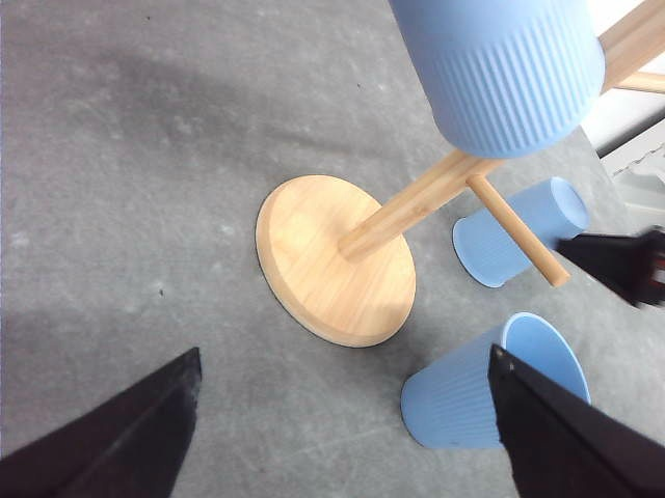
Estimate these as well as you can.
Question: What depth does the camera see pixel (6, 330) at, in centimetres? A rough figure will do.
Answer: Estimated at 24 centimetres.

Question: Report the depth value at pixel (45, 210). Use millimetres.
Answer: Estimated at 277 millimetres.

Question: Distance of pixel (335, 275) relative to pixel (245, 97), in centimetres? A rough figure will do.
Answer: ~18 centimetres

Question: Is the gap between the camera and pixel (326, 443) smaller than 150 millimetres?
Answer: nope

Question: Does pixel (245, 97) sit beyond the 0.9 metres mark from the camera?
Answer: nope

